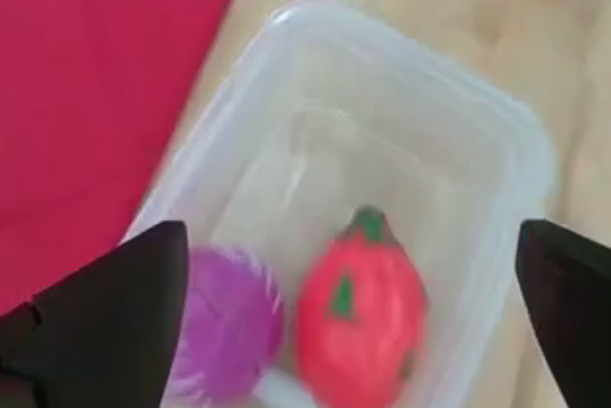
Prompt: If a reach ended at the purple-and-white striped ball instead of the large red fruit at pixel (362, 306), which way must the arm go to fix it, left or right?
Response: Right

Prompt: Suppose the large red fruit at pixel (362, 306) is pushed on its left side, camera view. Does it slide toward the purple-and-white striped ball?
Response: No

